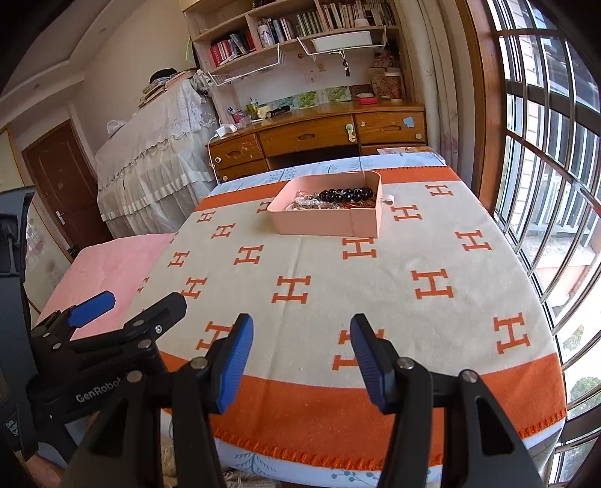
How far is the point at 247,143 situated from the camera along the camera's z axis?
1.104 metres

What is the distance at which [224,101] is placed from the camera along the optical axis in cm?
122.6

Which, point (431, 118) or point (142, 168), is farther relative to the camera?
point (142, 168)

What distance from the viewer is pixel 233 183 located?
664mm

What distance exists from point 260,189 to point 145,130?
1.425 m

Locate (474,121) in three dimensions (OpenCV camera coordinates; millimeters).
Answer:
(673, -533, 579)

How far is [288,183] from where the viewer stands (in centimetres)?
42.7

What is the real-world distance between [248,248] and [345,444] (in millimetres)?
322

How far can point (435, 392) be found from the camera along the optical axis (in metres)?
0.061

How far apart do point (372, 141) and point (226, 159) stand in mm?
805

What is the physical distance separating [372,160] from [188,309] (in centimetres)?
53.3

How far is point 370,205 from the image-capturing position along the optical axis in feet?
1.175

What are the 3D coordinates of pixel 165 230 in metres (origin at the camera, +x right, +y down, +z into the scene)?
(-1.043, -0.217, 1.530)

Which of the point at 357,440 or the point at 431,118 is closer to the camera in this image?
the point at 357,440

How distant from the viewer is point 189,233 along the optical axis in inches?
19.48

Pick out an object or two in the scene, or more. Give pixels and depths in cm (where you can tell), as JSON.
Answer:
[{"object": "black bead bracelet", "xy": [348, 194]}, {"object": "pink tray", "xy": [323, 223], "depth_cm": 34.1}]

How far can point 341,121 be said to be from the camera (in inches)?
36.51

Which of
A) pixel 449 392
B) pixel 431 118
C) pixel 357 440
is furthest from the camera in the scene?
pixel 431 118
